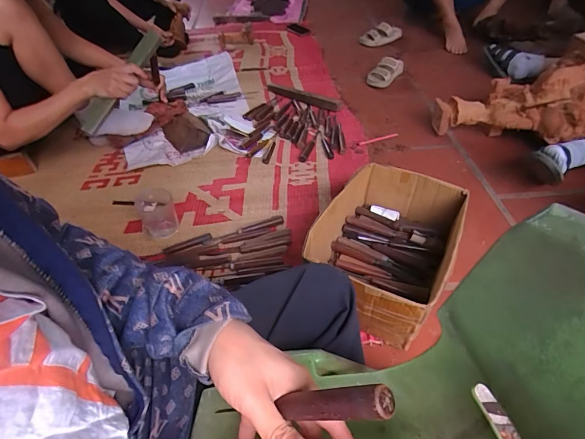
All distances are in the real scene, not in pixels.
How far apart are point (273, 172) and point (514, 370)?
32.64 inches

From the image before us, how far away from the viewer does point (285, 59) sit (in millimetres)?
1523

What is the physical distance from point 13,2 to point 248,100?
2.512ft

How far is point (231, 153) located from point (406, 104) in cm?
63.8

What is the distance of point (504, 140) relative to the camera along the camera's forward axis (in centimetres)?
108.0

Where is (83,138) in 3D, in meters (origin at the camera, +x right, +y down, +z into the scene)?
(-0.677, -0.261, 1.129)

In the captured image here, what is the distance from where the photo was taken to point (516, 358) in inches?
10.48

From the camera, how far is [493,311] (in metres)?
0.28

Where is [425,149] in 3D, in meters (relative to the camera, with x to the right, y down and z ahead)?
(0.401, -0.211, 1.068)

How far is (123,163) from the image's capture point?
1.07 metres

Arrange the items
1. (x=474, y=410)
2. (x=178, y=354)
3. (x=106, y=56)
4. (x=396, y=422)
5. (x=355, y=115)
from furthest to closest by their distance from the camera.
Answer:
(x=355, y=115)
(x=106, y=56)
(x=396, y=422)
(x=474, y=410)
(x=178, y=354)

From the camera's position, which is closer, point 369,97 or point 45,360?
point 45,360

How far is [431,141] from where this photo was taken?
1080 millimetres

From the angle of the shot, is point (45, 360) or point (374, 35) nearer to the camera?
point (45, 360)

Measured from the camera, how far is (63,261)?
23.3cm

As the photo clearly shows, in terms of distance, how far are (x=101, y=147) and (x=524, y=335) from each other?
1.19 meters

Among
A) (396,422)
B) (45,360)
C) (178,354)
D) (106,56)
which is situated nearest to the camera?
(45,360)

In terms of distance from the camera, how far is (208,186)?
995mm

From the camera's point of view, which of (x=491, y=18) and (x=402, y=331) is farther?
(x=491, y=18)

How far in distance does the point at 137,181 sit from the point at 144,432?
32.47 inches

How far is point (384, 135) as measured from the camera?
1.14 m

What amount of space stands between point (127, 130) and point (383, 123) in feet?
2.72

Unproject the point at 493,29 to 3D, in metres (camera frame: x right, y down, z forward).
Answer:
(0.906, -0.859, 1.601)
